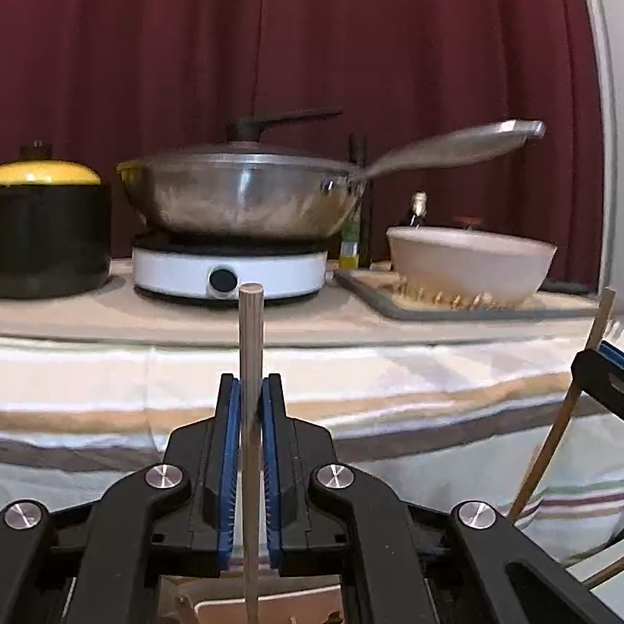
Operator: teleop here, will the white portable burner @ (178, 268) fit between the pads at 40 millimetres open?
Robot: Nope
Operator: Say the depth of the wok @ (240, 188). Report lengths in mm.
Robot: 443 millimetres
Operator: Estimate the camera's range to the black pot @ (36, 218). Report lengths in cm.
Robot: 49.6 centimetres
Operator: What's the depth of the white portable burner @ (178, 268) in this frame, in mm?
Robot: 478 millimetres
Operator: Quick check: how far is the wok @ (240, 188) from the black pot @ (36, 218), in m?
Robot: 0.252 metres
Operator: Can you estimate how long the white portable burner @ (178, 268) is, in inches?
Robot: 9.0 inches
